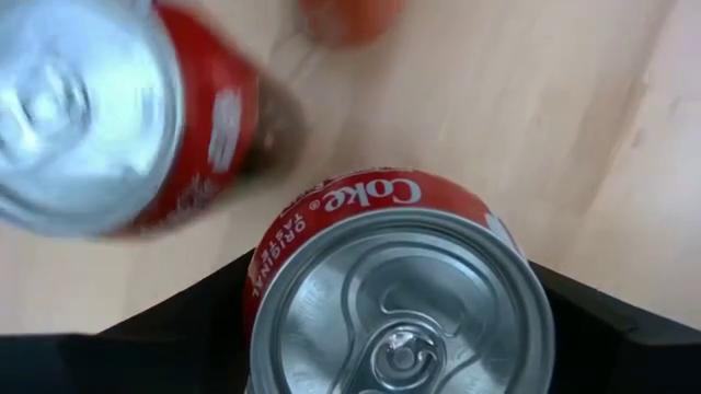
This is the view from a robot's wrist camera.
the Coke can at (x=397, y=287) distance from the spot at pixel (x=675, y=134) (inches):
8.1
the spot at pixel (x=662, y=72)–the spot at pixel (x=472, y=357) distance (inches):
7.8
3D dist the spot at pixel (x=303, y=315) to the spot at pixel (x=674, y=16) (inches):
9.2
